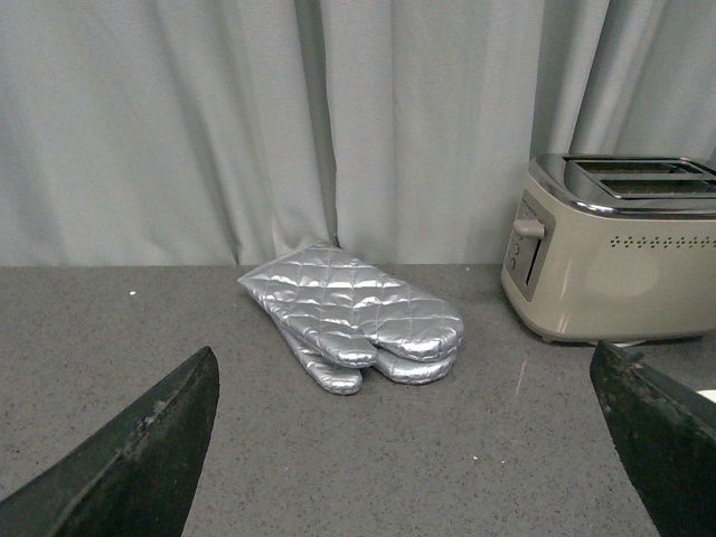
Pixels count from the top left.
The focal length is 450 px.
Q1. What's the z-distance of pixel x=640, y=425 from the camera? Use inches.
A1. 3.3 inches.

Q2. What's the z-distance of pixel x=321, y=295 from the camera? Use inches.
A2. 22.0 inches.

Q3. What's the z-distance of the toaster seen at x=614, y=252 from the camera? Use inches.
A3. 17.8 inches.

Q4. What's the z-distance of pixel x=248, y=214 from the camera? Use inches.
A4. 25.2 inches.

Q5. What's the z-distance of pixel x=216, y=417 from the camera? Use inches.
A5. 17.1 inches.

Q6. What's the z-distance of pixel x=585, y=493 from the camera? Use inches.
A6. 14.7 inches.

